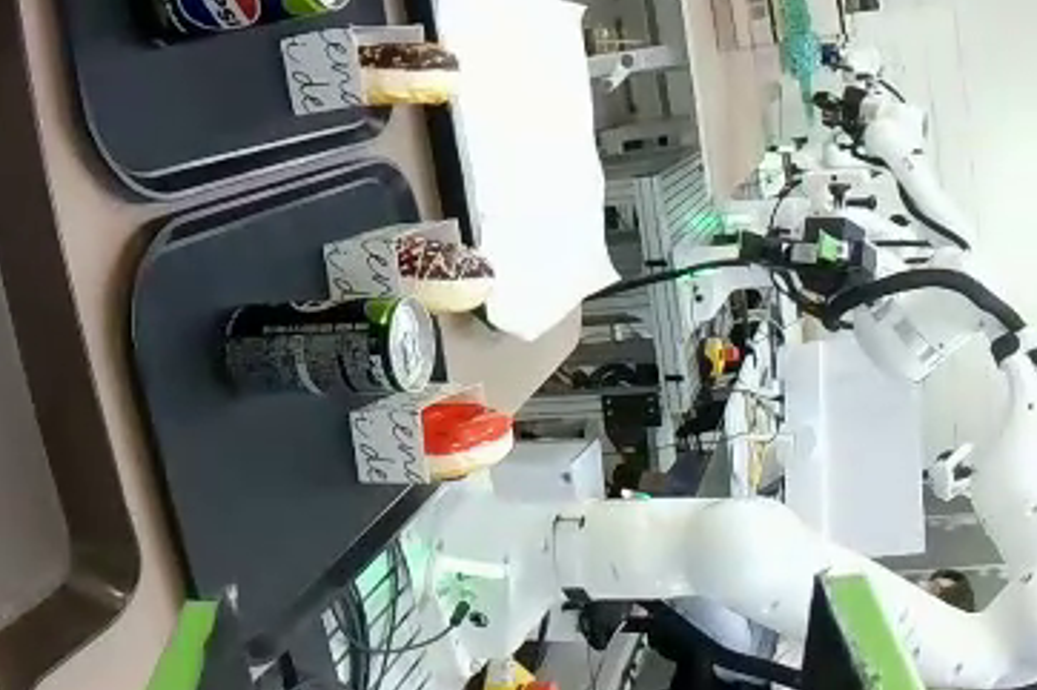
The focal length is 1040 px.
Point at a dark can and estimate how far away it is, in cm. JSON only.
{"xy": [368, 347], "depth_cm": 52.7}
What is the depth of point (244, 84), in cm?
61.7
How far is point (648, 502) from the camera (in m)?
1.11
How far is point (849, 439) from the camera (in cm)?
281.9
